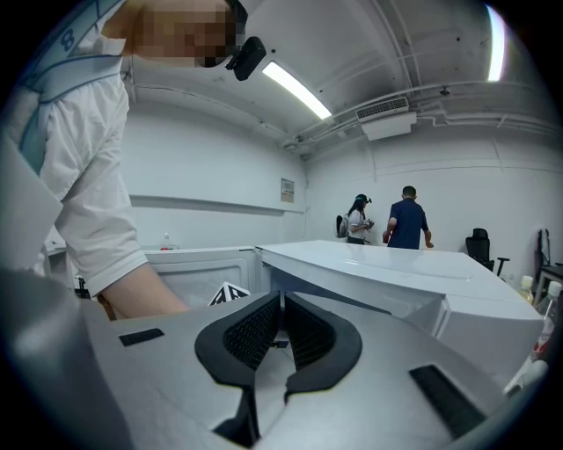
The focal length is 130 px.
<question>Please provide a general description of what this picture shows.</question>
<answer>The picture is a wide-angle view over a black two-jawed gripper in a white-walled room, with a person in a white short-sleeved top close by on the left and two more people standing in the background.</answer>
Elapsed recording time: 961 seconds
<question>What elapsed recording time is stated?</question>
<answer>The stated elapsed recording time is 961 seconds.</answer>
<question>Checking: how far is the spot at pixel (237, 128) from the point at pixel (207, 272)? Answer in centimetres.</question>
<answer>281 cm</answer>
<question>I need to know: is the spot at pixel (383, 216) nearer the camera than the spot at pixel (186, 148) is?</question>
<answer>no</answer>
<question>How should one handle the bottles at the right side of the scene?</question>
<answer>Each bottle should be grasped gently around its body and kept upright.</answer>
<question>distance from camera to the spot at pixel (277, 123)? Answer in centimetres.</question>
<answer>225 cm</answer>
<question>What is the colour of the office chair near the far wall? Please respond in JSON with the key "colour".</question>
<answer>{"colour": "black"}</answer>
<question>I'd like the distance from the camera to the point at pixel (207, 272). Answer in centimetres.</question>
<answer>26 cm</answer>
